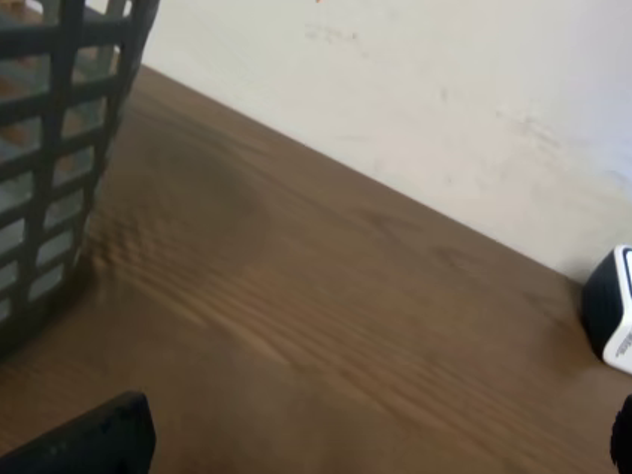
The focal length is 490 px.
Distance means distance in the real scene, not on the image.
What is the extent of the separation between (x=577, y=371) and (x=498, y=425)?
0.15 metres

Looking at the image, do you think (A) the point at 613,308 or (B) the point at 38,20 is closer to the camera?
(B) the point at 38,20

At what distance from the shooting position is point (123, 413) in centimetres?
9.6

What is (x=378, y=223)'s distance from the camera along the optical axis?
20.44 inches

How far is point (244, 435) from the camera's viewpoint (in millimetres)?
272

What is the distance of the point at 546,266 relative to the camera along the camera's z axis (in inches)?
23.09

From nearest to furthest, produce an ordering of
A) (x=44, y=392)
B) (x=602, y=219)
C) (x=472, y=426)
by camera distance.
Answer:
(x=44, y=392), (x=472, y=426), (x=602, y=219)

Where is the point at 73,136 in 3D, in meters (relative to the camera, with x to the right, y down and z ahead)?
(-0.091, -0.038, 0.199)

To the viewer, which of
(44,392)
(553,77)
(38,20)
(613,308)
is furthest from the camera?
(553,77)

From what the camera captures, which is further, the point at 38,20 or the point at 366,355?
the point at 366,355

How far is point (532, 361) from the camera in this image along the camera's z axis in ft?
1.37

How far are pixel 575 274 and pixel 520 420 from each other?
309 millimetres

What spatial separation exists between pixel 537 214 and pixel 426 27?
254 mm

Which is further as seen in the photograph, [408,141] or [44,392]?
[408,141]

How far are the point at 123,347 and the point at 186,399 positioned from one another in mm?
49

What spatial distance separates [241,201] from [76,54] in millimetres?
278

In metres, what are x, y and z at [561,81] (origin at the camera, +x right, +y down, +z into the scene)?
(0.263, -0.168, 0.494)

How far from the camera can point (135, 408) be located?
101mm

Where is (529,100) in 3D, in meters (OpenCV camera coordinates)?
(0.236, -0.151, 0.513)

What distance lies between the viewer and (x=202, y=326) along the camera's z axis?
32.5 centimetres

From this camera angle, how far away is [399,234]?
20.37 inches

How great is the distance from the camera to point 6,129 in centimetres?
17.9

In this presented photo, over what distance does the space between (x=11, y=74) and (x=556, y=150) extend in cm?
51.9
